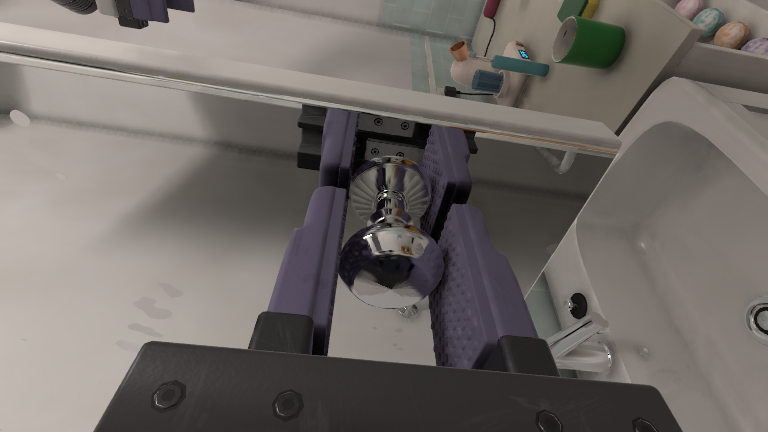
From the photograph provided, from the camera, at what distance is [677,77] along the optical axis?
1.758 feet

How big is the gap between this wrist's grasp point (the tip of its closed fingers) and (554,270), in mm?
742

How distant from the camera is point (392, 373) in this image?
0.064 m

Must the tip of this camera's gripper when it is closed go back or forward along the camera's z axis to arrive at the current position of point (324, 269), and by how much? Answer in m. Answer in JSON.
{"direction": "back", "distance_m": 0.042}

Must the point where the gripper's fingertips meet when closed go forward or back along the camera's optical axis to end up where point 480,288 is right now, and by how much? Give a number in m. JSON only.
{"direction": "back", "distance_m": 0.038}

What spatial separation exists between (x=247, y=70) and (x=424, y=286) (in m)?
0.086

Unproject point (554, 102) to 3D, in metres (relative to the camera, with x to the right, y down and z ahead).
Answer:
(0.401, -0.267, 0.861)

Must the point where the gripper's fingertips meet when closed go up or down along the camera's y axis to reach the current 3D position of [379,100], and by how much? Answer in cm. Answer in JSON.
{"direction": "up", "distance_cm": 4.3}

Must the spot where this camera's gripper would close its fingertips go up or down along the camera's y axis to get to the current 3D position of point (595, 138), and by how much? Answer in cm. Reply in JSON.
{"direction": "up", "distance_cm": 3.3}

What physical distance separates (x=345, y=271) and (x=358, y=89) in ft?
0.187

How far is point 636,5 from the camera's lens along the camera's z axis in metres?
0.633

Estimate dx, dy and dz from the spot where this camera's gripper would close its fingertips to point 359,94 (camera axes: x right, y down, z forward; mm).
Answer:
(-10, -45, -20)

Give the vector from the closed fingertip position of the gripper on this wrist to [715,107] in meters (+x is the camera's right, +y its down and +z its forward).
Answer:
(0.424, -0.147, 0.339)

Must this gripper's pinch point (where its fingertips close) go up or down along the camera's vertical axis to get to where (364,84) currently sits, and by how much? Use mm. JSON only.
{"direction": "up", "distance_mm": 50}

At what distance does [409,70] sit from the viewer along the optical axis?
1.372 m

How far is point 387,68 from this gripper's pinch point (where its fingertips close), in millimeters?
1343

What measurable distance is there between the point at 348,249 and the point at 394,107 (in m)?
0.045

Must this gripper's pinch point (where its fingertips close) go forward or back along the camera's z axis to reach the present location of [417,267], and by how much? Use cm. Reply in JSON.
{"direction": "back", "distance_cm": 2.2}

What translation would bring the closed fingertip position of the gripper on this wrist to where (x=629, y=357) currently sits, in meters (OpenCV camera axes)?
(0.382, 0.214, 0.441)

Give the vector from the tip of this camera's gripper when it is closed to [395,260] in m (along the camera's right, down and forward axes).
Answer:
(0.001, 0.005, -0.024)
